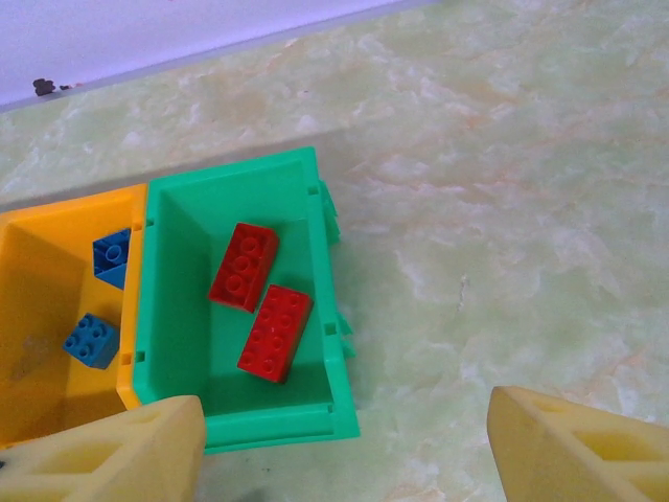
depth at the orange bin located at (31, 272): 12.0 in
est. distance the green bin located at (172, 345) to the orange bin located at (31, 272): 5.6 in
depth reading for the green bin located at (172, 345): 10.2 in
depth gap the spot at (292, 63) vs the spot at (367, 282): 4.0 in
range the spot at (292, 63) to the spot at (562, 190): 11.1 in
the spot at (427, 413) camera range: 10.6 in
